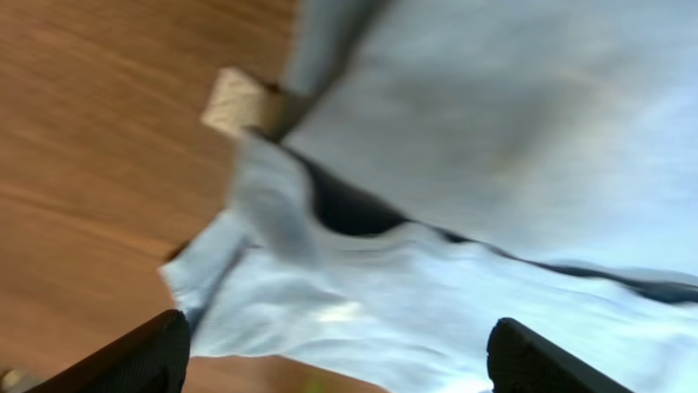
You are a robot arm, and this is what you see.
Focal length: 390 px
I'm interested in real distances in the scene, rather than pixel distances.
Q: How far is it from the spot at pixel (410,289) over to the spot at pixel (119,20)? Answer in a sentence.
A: It's about 6.2 inches.
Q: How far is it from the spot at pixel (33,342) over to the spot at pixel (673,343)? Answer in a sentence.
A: It's about 16.6 inches.
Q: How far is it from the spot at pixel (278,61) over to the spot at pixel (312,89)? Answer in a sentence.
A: It's about 0.6 inches.
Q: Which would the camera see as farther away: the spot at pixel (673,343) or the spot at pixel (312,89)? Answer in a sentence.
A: That's the spot at pixel (673,343).
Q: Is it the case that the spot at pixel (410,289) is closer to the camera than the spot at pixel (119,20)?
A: No
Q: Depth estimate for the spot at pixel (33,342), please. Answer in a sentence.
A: I'd say 11.9 inches.
